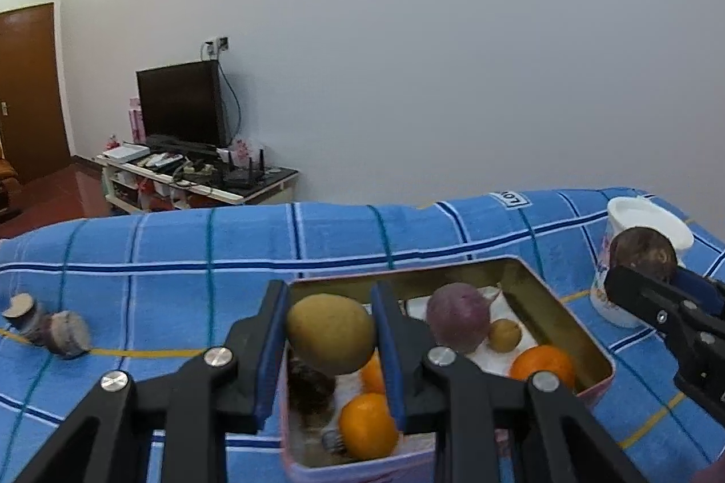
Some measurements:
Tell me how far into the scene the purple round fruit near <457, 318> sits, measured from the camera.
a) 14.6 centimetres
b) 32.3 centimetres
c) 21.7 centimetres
c
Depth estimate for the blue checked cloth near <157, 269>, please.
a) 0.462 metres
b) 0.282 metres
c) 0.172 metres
b
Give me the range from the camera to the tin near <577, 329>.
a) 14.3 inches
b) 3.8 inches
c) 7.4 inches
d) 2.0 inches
c
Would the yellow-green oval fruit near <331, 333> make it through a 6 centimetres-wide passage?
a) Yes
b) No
a
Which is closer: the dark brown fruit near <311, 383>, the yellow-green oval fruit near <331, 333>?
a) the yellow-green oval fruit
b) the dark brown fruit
a
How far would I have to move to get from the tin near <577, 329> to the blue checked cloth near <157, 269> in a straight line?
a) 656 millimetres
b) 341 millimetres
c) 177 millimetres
b
